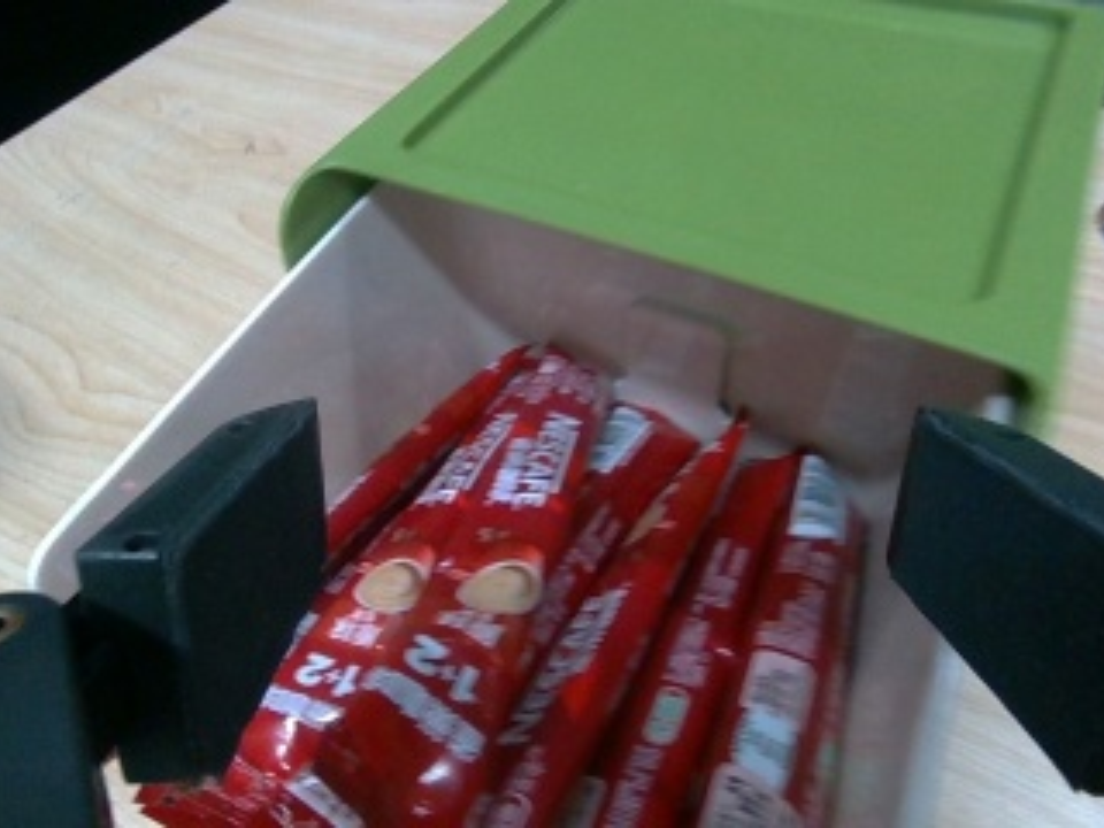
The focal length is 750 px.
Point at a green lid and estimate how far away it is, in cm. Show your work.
Location: (826, 146)
Opposite edges: (420, 80), (1080, 211)
Size in pixels = √((1080 − 420)² + (211 − 80)²) = 673 px
Real size ≈ 13.5 cm
Depth = focal length × real size / size in pixels = 750 × 13.5 / 673 = 15.0 cm
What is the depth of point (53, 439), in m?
0.281
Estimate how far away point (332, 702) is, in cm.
13.7
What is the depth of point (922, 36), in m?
0.176
